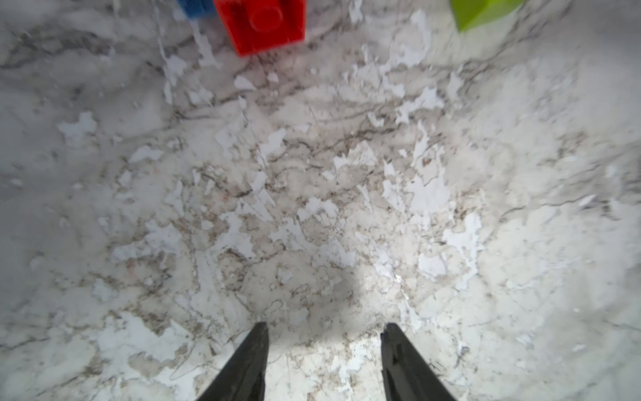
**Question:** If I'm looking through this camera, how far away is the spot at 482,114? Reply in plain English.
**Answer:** 12 centimeters.

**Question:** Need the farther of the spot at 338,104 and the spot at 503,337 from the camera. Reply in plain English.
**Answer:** The spot at 503,337 is more distant.

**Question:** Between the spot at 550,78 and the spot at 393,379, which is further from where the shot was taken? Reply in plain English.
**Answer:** I'd go with the spot at 550,78.

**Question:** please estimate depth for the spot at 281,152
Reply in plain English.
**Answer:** It's 11 centimeters away.

